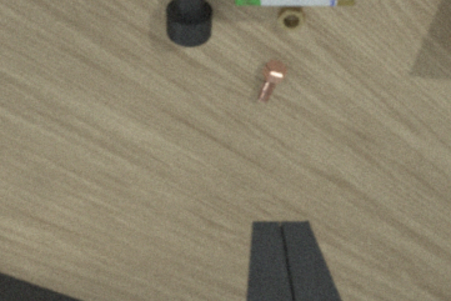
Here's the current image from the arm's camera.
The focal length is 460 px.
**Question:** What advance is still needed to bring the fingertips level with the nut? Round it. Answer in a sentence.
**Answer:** The forward distance from the fingertips along the tool axis to the nut is 21 centimeters.

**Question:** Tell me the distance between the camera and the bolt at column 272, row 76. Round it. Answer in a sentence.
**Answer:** In this image, the depth of the bolt at column 272, row 76 is roughly 34 centimeters.

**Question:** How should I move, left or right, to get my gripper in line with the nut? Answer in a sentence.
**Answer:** To grasp the nut, the jaws have to slide right.

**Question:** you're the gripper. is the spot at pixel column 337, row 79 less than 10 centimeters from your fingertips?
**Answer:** No

